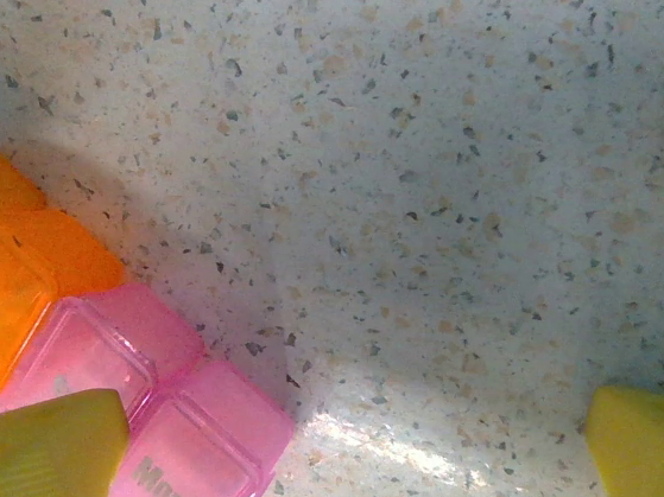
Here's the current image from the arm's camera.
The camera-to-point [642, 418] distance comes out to 7.6 centimeters.
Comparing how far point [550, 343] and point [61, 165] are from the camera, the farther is point [61, 165].
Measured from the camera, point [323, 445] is 11.1 centimeters away.
